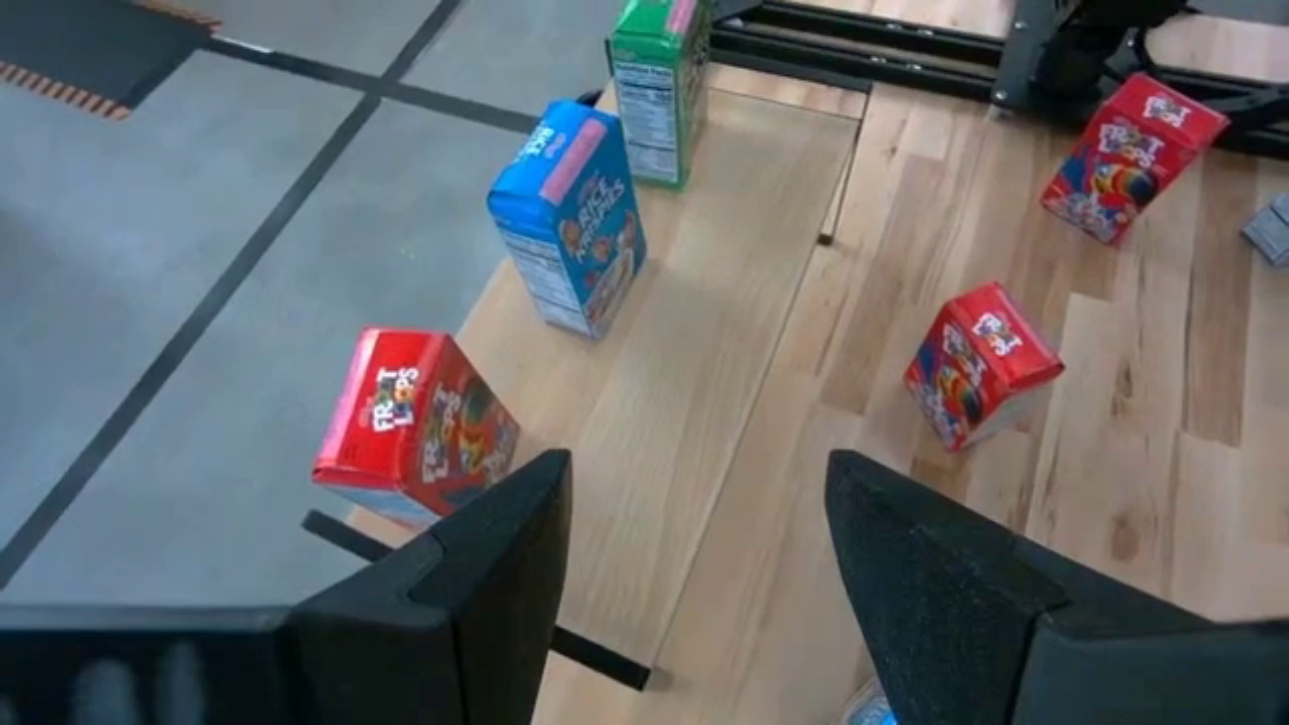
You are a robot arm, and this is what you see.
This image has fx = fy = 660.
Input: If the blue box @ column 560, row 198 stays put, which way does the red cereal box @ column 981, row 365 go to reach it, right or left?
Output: Left
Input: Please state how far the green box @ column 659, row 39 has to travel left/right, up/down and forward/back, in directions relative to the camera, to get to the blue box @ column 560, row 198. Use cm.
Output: Left: 4.8 cm / down: 10.0 cm / back: 4.4 cm
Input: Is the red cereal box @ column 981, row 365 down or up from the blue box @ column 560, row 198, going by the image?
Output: Down
